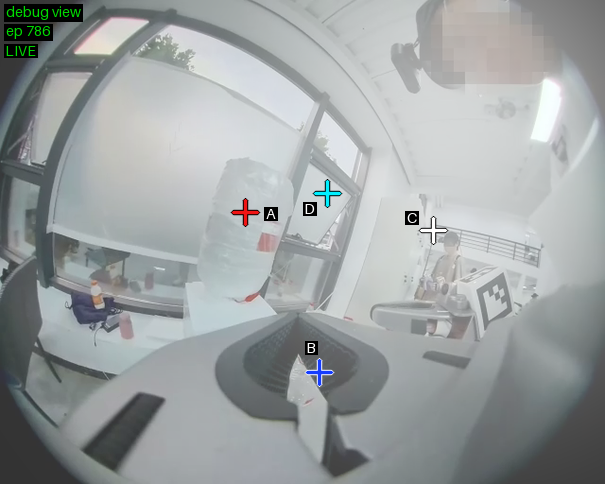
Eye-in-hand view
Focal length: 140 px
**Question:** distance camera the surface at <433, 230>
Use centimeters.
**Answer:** 526.6 centimeters

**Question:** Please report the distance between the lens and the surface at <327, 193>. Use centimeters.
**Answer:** 142.8 centimeters

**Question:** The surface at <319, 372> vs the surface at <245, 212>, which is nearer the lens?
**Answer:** the surface at <319, 372>

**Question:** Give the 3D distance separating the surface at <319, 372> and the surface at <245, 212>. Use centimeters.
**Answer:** 37.4 centimeters

